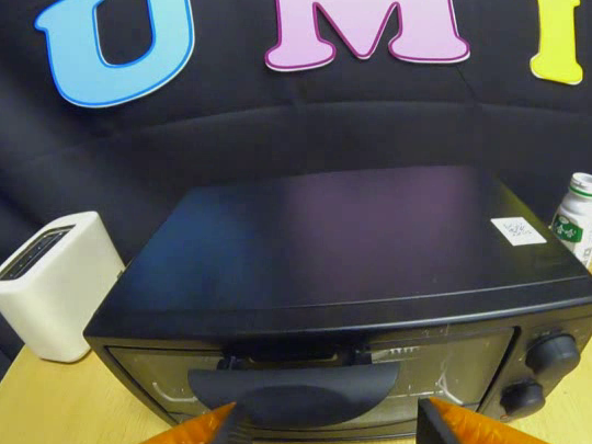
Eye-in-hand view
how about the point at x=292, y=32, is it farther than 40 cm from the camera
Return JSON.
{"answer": true}
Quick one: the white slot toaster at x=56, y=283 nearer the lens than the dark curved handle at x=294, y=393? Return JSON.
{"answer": false}
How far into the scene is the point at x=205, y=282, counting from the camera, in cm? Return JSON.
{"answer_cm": 20.5}
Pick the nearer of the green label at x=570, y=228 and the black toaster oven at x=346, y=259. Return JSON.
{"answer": "black toaster oven"}
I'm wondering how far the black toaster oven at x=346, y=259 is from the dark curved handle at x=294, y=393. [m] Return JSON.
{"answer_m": 0.094}
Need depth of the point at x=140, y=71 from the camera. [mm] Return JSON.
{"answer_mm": 596}
